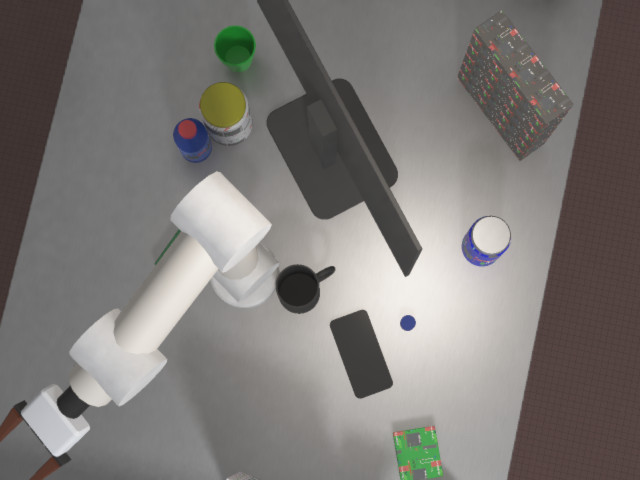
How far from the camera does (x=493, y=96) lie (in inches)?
88.49

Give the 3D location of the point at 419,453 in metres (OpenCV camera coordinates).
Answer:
(0.170, 0.365, 2.272)

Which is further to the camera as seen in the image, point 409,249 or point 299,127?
point 299,127

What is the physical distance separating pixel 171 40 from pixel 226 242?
0.783 meters

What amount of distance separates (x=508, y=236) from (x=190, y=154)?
56.4 centimetres

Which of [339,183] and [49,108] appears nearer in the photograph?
[339,183]

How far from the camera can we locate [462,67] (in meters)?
2.309

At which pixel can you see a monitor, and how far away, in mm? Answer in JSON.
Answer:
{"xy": [332, 136], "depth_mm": 2125}

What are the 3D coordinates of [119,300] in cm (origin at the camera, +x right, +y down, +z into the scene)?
(-35.3, 10.7, 233.9)

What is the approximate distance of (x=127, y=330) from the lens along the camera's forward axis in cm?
179.3

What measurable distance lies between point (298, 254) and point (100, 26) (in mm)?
551

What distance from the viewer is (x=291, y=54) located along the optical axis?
2.198 metres

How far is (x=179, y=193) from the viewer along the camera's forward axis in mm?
2364

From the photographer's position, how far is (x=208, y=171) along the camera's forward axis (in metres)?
2.369

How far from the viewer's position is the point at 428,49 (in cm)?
239.7

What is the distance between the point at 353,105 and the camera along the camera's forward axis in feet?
7.787

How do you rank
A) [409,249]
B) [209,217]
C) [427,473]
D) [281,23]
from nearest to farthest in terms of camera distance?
[209,217]
[409,249]
[281,23]
[427,473]

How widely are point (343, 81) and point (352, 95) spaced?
0.100 ft
